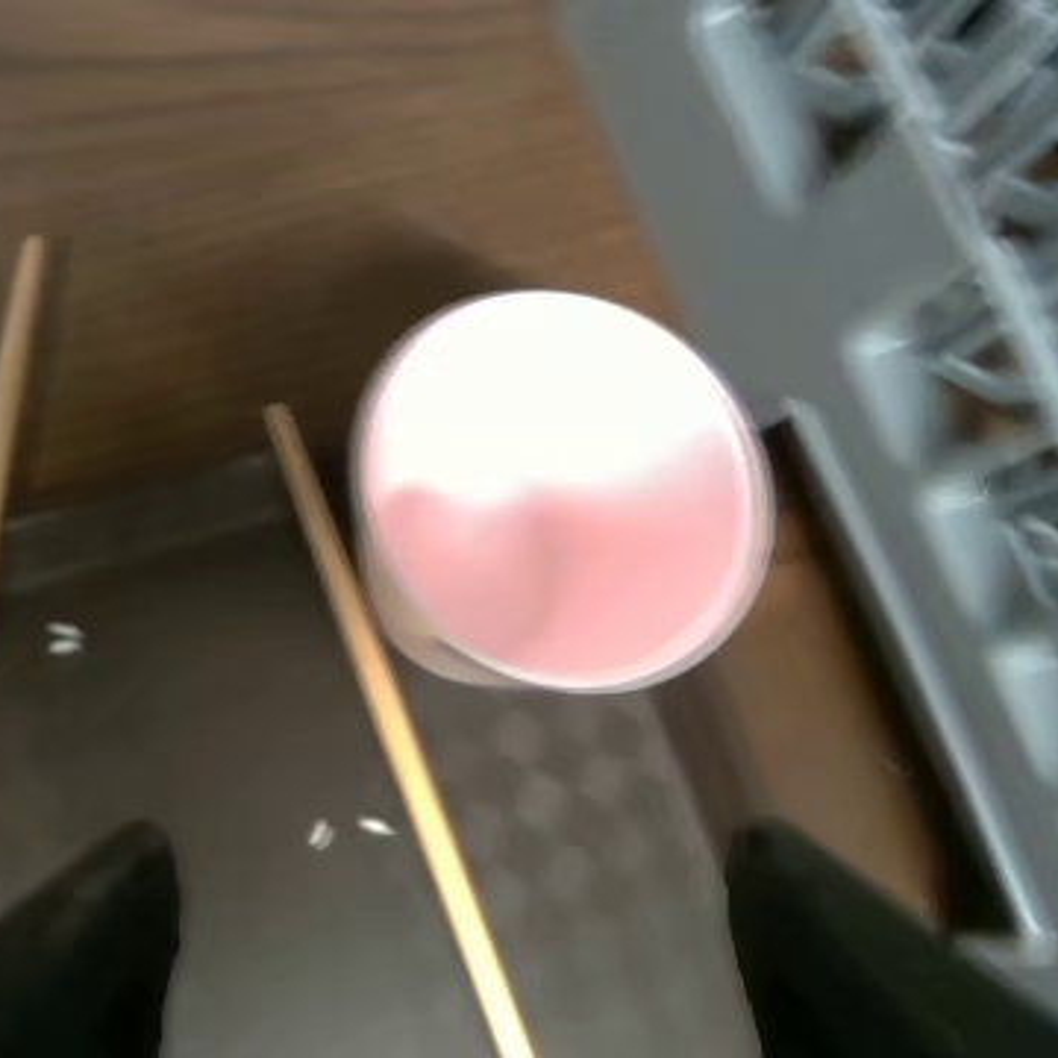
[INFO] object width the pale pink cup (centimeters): 8
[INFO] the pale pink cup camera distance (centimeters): 22
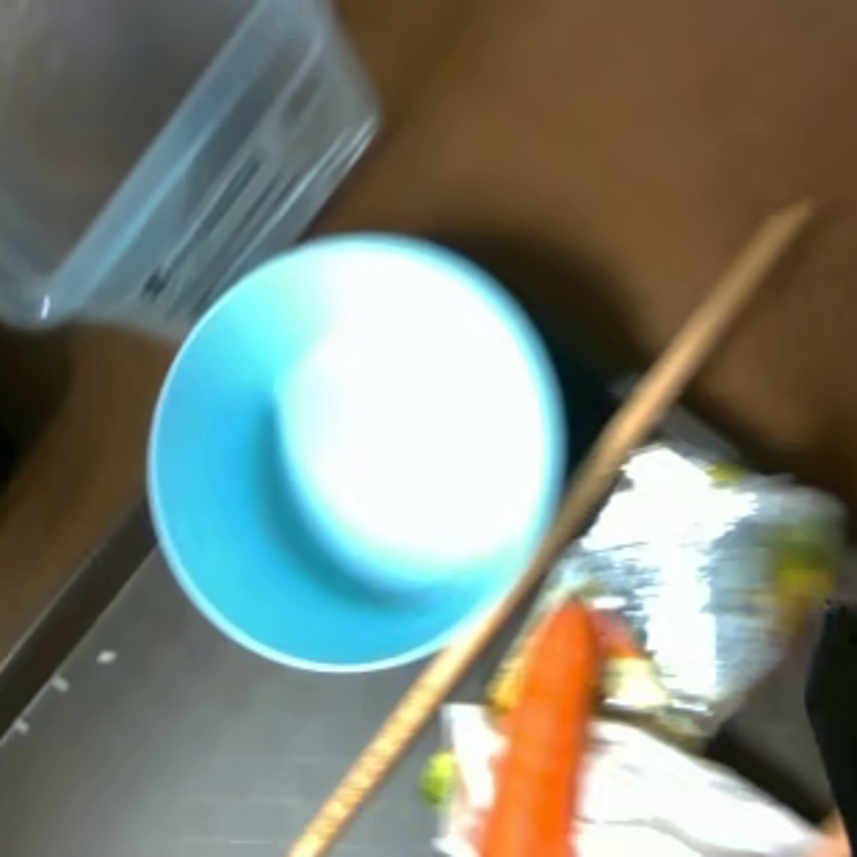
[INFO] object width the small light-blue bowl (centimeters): 12
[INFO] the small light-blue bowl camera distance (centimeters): 30
